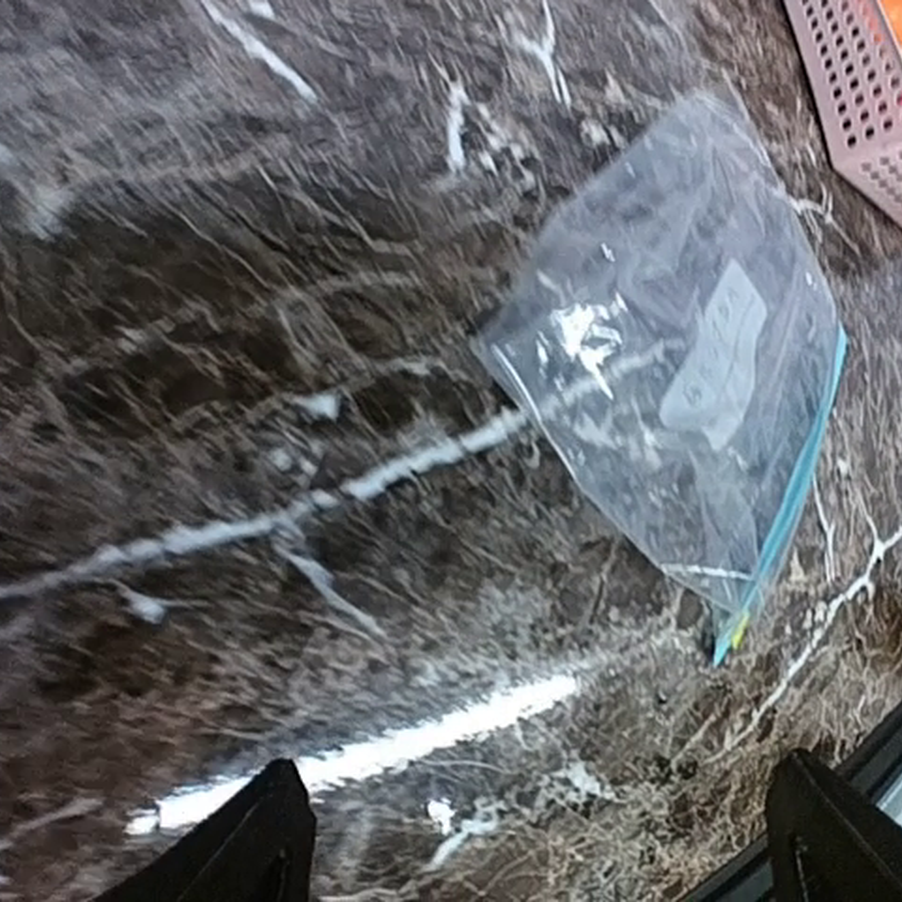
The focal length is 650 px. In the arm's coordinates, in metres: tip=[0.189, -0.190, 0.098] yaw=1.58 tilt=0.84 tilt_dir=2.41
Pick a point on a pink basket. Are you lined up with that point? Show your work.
Pink basket: at (884, 149)
Where the gripper would land if lowered straight down: (345, 699)
Offset right in the picture ≈ 0.325 m
Offset up in the picture ≈ 0.296 m
Picture right, in the arm's axes = (cos(yaw), sin(yaw)) = (cos(1.58), sin(1.58)) = (-0.009, 1.000)
Picture up, in the arm's axes = (-sin(yaw), cos(yaw)) = (-1.000, -0.009)
Move = offset right × picture right + offset up × picture up = 0.325 × (-0.009, 1.000) + 0.296 × (-1.000, -0.009) = (-0.299, 0.322) m
Goal = tip + move = (0.189, -0.190) + (-0.299, 0.322) = (-0.110, 0.132) m
Length of the move = √((-0.299)² + 0.322²) = 0.439 m
Lined up (within 0.02 m)? 0.439 ≥ 0.02, so no
